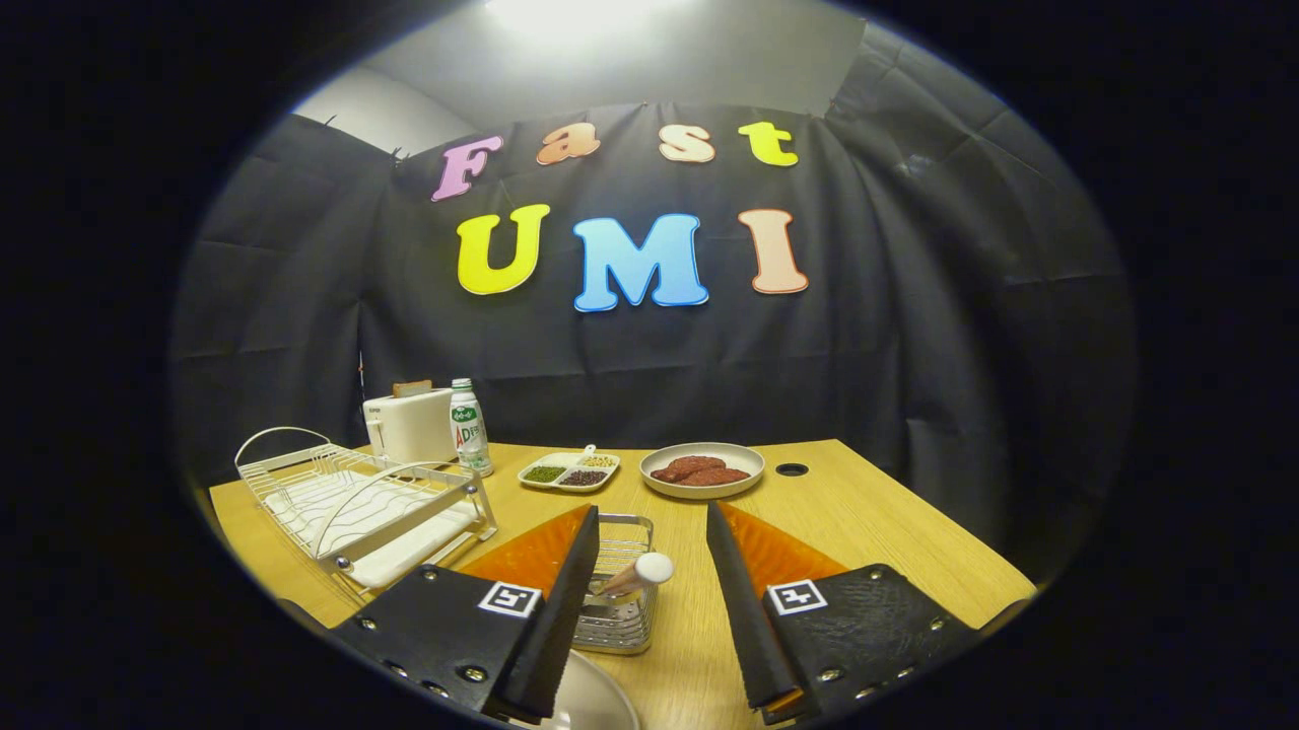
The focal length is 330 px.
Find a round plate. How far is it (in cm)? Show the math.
Location: (742, 457)
Edges: (640, 470), (762, 470)
Span in the image = 762 − 640 = 122 px
Real span ≈ 19.9 cm
Depth = focal length × real span / span in the image = 330 × 19.9 / 122 = 53.8 cm
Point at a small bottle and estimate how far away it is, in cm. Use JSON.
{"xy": [467, 412], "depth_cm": 49.5}
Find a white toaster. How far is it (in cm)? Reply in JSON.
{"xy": [408, 422], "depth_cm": 45.2}
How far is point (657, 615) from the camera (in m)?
0.203
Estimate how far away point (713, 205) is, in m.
0.818
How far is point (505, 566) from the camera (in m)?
0.083
